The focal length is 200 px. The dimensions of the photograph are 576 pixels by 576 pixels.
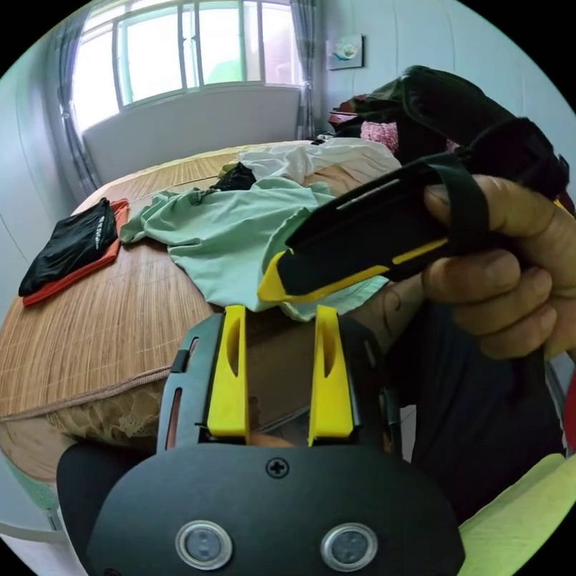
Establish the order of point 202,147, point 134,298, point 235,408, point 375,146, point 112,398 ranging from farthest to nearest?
point 202,147, point 375,146, point 134,298, point 112,398, point 235,408

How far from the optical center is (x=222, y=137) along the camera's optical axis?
1.898 metres

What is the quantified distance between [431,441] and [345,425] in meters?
0.292

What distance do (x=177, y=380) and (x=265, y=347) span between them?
184mm

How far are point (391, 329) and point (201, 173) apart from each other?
3.318 ft

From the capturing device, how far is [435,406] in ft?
0.761

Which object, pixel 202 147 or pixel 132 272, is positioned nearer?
pixel 132 272

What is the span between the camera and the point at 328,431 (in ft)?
0.187

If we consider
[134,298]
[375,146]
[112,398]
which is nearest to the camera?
[112,398]

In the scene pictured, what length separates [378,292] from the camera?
31.9 cm

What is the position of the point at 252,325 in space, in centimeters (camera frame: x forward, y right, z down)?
(26.0, -4.7, 5.0)

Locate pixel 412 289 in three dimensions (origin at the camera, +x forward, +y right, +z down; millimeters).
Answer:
(349, 240, -3)

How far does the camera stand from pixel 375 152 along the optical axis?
20.62 inches

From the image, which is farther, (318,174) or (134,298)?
(318,174)

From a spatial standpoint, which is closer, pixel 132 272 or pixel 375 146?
pixel 132 272

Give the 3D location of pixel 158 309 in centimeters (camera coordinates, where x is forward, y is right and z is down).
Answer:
(27.6, -20.4, 2.9)

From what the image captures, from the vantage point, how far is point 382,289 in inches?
12.69

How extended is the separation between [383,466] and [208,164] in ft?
4.312

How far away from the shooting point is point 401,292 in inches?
13.24

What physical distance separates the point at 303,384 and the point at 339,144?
0.661 meters

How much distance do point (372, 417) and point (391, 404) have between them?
1.1cm

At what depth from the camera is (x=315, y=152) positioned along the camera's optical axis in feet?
1.847

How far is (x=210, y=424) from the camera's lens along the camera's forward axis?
56 mm
